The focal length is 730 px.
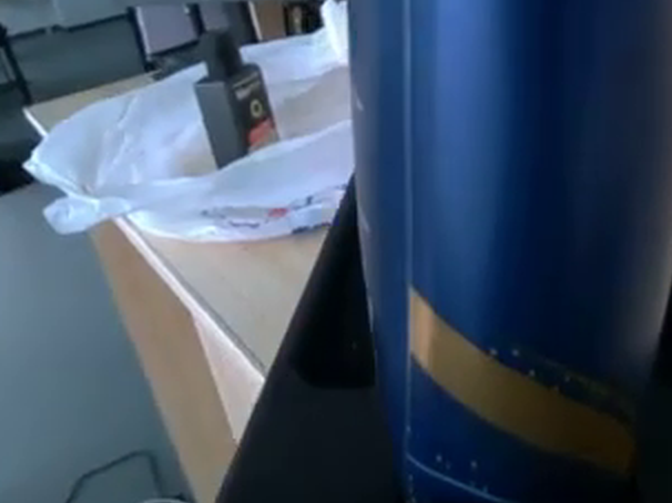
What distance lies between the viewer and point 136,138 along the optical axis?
2.117 ft

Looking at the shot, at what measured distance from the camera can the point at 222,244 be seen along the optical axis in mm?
564

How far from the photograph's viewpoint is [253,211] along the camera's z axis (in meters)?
0.536

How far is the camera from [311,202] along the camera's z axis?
1.723 ft

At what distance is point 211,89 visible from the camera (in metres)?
0.641
